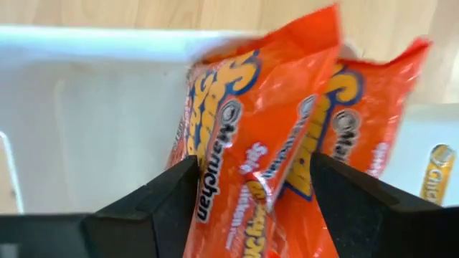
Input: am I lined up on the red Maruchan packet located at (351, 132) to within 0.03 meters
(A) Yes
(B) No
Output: B
